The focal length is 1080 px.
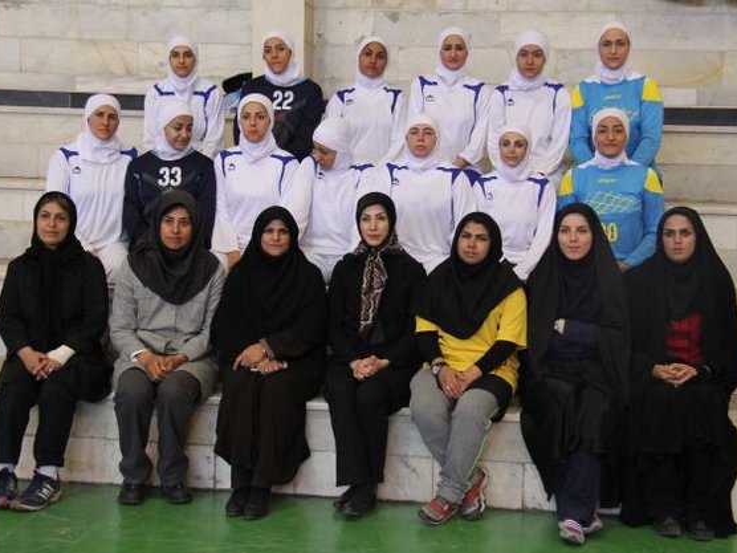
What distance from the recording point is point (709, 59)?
7744 millimetres

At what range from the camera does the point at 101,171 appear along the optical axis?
18.7ft

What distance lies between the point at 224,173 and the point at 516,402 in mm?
1970

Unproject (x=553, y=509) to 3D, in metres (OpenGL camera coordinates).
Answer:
(0.79, -0.99, -4.62)

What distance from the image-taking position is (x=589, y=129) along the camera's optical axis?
6037 millimetres

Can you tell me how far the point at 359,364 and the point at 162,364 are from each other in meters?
0.87

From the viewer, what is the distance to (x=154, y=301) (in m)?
4.89

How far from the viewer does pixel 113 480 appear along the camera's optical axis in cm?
486

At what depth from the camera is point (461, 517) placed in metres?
4.50

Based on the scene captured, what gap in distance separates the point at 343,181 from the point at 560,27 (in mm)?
2996

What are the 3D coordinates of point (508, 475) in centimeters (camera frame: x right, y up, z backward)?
(60, -85, -462)

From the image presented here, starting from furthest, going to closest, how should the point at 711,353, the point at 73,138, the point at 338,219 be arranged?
1. the point at 73,138
2. the point at 338,219
3. the point at 711,353

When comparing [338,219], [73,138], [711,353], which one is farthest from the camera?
[73,138]

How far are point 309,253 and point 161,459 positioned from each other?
1462 millimetres

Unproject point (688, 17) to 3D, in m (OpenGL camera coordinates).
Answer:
(2.28, 1.84, -7.75)

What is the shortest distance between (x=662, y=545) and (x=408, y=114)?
120 inches

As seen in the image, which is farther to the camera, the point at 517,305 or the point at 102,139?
the point at 102,139

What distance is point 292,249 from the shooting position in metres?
4.92

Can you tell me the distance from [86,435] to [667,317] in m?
2.60

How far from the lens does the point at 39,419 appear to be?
4684mm

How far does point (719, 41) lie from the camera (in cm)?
773

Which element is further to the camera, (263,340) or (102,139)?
(102,139)

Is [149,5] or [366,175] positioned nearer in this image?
[366,175]
